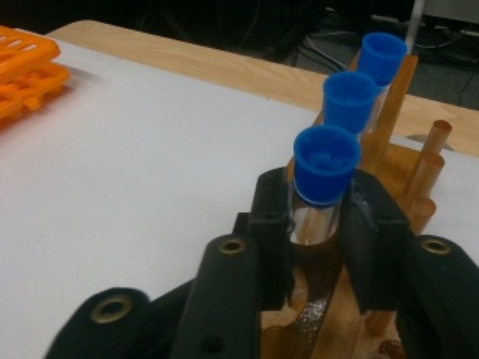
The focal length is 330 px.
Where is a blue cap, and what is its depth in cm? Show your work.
Position in the image: (325, 145)
Edges: (327, 124), (327, 205)
Size in the image = 205 - 124 = 81 px
Real size ≈ 1.9 cm
Distance from the camera = focal length * real size / size in the image = 330 * 1.9 / 81 = 7.7 cm
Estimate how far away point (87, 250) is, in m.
0.20
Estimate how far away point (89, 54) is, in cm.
38.7
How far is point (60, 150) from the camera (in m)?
0.27
